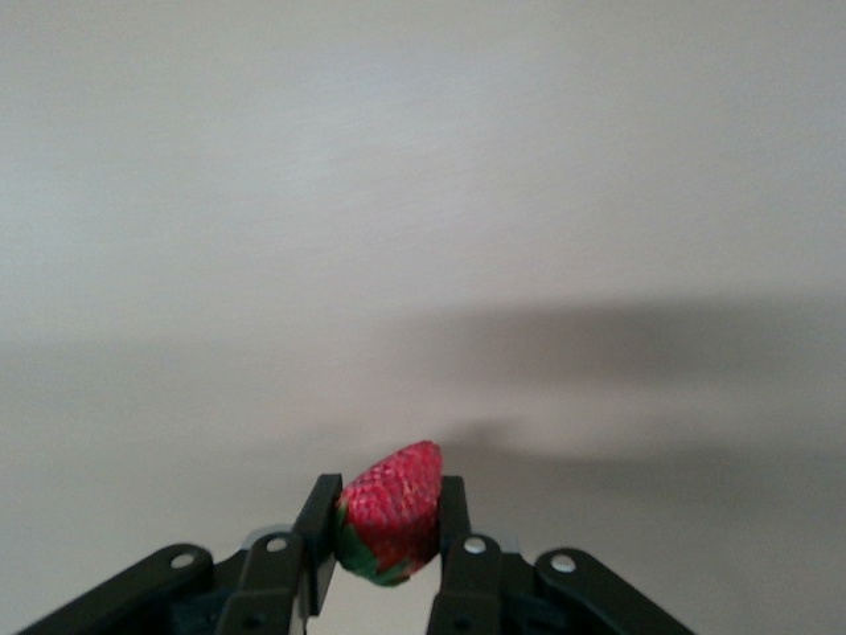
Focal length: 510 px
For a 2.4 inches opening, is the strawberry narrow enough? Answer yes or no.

yes

